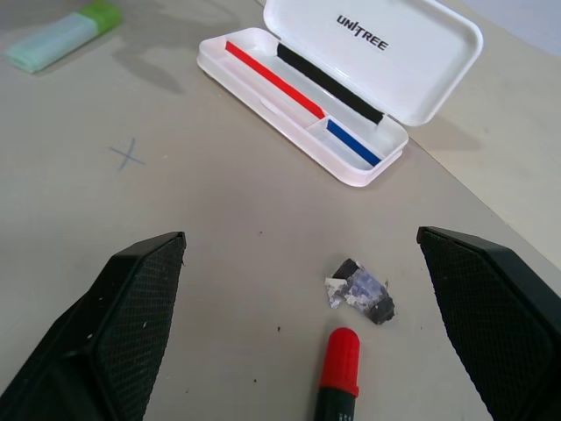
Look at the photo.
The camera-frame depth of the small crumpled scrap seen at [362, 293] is 0.212 metres.
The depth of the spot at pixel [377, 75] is 0.308 metres.
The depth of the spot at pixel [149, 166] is 0.241 metres.
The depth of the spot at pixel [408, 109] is 0.302 metres.
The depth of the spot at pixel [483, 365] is 0.071 metres.
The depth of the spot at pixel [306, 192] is 0.261 metres.
